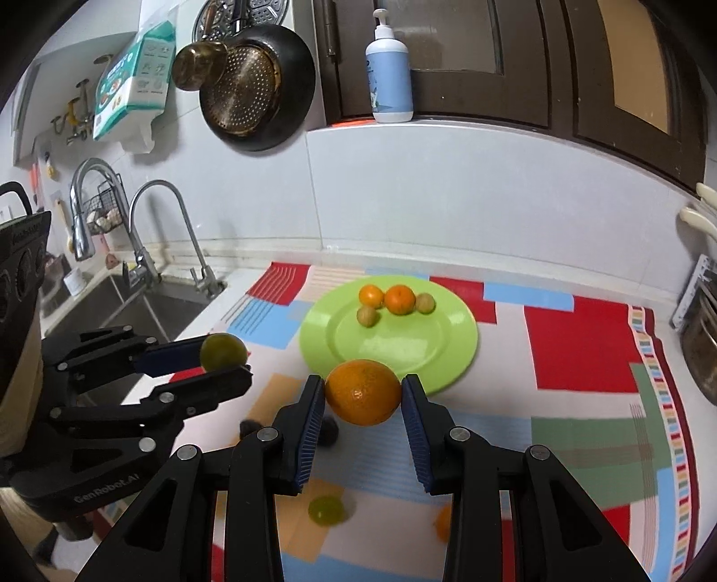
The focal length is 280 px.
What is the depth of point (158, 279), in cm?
57.7
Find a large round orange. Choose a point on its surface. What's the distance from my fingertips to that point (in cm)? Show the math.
Where the fingertips would meet: pixel (364, 384), depth ~ 12.9 cm
Large round orange: pixel (363, 392), depth ~ 10.7 cm
Forward = object depth - fingertip depth = 10.7 - 12.9 = -2.2 cm
Right of the fingertips ~ -0.1 cm
Down from the fingertips ~ -0.3 cm
Straight-line distance = sqrt(forward**2 + right**2 + down**2) = sqrt((-2.2)**2 + (-0.1)**2 + (-0.3)**2) = 2.2 cm
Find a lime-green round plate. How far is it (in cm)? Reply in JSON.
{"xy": [448, 358], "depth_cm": 29.2}
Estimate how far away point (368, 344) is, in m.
0.33
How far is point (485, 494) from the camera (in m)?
0.05
